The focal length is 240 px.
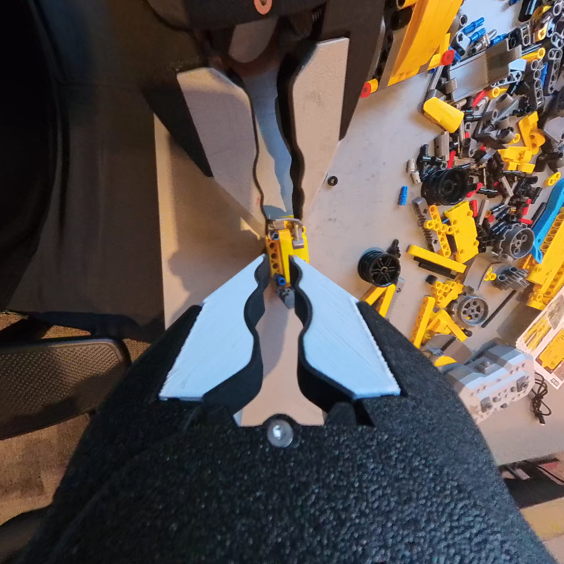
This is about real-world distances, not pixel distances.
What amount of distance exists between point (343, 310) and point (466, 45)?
241mm

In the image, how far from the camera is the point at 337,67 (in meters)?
0.099

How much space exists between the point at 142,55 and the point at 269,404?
0.847 feet

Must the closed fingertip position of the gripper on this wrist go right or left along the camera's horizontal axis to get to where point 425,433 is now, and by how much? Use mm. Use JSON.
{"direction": "right", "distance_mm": 34}

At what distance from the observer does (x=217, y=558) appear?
0.037 metres

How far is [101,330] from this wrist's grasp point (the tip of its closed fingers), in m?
0.267

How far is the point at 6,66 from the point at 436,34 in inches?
11.27

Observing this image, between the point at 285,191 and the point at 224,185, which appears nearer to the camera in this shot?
the point at 224,185

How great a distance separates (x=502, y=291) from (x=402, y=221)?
16.3 cm

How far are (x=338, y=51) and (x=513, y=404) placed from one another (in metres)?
0.470

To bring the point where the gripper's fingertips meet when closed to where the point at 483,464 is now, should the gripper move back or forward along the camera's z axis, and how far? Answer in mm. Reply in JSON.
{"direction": "back", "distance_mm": 102}

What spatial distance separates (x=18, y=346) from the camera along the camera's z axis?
0.681 ft

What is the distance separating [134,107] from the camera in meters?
0.220

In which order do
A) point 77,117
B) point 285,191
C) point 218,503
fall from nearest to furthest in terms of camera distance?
point 218,503 → point 285,191 → point 77,117

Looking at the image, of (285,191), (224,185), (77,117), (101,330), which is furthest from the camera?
(101,330)

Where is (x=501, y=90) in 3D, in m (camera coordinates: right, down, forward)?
(0.184, -0.160, 0.198)

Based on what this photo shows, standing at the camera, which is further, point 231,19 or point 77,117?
point 77,117

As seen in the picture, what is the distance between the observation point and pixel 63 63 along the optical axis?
0.200 metres

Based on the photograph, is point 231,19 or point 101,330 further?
point 101,330

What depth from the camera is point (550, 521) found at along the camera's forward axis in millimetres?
300

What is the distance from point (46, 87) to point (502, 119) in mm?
381

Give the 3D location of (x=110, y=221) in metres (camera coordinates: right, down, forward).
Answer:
(-0.172, -0.060, 0.237)

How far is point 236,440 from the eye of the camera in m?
0.050

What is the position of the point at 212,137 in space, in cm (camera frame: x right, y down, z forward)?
(-3.1, -6.3, 10.4)

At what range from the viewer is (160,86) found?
86 millimetres

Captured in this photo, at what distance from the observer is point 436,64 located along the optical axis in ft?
0.539

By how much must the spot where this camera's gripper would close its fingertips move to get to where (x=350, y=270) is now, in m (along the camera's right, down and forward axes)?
(0.064, 0.004, 0.067)
